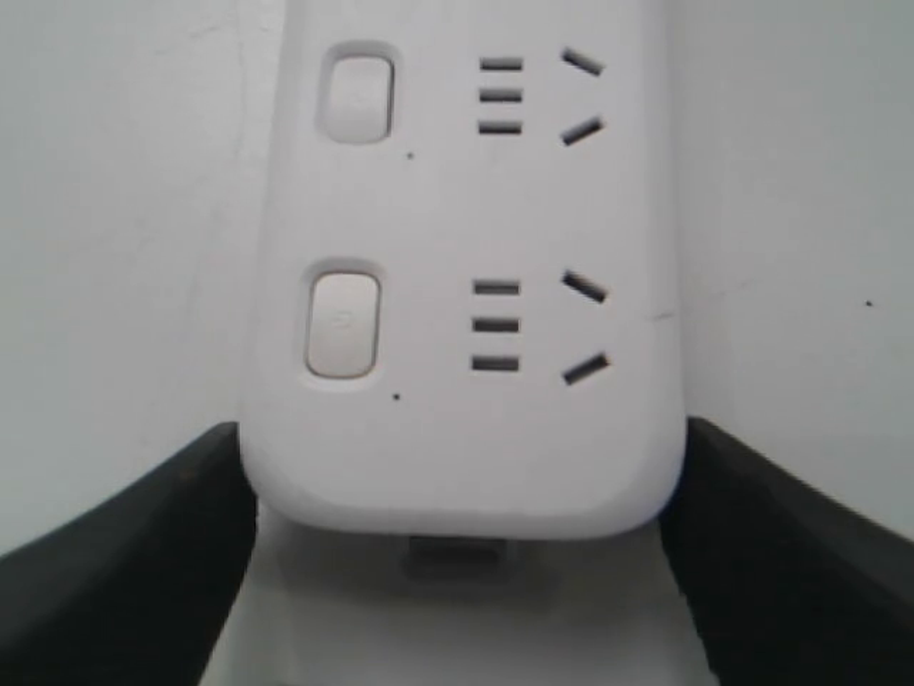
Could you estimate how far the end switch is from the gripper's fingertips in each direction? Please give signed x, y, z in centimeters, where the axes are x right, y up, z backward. (-1.8, 3.0, 1.8)
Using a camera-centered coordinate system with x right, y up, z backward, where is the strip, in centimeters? (0.1, 1.4, -10.5)
